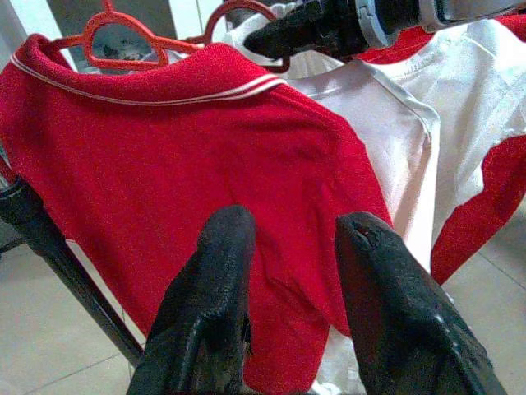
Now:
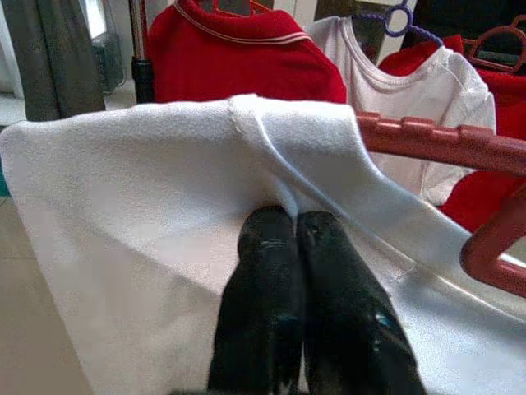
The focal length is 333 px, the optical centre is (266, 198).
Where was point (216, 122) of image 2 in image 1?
out of view
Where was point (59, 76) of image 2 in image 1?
out of view
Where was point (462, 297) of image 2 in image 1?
out of view
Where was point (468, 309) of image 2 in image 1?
out of view
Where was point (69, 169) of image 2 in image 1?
out of view
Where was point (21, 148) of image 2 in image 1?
out of view
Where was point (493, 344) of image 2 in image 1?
out of view
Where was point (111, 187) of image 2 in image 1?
out of view
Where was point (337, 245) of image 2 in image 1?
on the gripper
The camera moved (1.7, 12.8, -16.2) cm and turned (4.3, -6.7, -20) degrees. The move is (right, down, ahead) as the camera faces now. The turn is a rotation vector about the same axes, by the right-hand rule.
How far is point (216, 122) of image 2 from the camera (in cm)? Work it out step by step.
In image 1: out of view, so can't triangulate
Depth ≈ 7.8 cm
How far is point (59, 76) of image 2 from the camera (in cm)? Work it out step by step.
In image 1: out of view, so can't triangulate
Depth ≈ 117.3 cm
